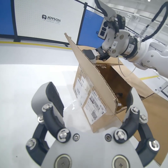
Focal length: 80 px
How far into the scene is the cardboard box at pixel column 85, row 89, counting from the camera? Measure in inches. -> 11.0 in
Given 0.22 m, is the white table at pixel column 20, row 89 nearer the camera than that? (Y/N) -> N
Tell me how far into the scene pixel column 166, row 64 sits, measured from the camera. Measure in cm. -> 18.4 cm
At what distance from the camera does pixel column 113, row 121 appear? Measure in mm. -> 333 mm
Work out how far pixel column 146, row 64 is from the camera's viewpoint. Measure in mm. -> 227 mm
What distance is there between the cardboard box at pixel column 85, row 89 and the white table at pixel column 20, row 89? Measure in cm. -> 28.4 cm
